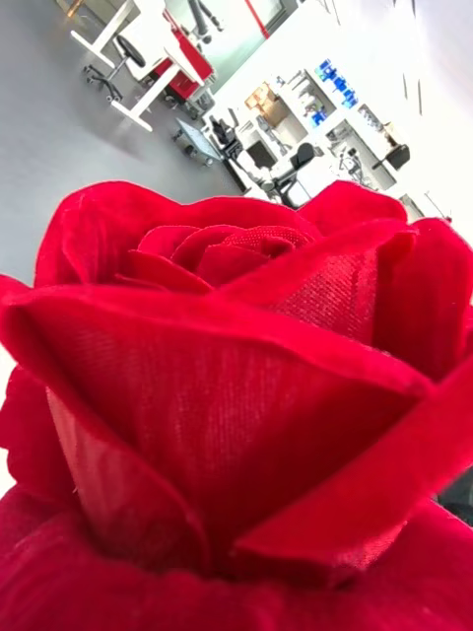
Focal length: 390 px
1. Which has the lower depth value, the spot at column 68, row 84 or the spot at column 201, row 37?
the spot at column 68, row 84
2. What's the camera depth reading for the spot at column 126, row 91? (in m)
4.17 m
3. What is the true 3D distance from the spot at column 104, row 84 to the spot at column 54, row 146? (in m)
1.83 m
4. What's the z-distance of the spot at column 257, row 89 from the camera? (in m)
5.46 m
